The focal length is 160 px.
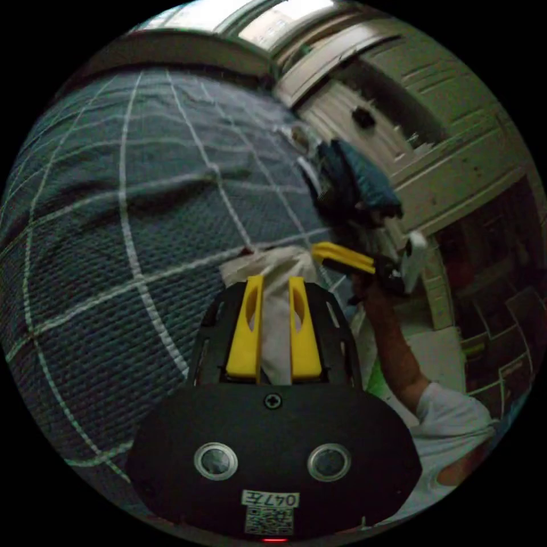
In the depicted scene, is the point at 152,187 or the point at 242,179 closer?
the point at 152,187

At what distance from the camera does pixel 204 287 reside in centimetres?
23.0

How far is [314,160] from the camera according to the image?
564 millimetres

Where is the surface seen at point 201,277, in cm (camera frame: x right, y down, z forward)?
(-11.6, 0.1, 23.2)

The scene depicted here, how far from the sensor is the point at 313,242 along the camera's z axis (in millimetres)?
472

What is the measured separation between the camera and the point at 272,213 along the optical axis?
403 millimetres

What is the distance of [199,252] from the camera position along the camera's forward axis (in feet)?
0.796

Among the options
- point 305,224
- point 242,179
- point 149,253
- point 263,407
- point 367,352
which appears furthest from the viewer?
point 367,352

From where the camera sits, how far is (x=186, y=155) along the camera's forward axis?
0.922ft

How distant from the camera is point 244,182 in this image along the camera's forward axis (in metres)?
0.375

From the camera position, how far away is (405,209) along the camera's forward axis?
90.7cm

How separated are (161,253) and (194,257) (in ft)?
0.174

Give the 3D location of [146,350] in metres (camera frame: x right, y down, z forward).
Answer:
(-0.160, 0.091, 0.145)

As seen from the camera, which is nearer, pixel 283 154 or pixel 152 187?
pixel 152 187

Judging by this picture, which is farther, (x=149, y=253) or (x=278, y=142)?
(x=278, y=142)

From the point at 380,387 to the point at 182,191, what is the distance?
167.9cm

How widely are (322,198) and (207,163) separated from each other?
40.4 cm

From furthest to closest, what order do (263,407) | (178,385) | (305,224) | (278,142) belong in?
(278,142)
(305,224)
(178,385)
(263,407)

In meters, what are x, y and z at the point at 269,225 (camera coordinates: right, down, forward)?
(-0.018, -0.123, 0.377)

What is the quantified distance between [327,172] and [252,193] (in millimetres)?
345

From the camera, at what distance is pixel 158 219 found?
0.211 metres

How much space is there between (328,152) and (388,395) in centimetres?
161.4

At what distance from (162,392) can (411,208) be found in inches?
59.82
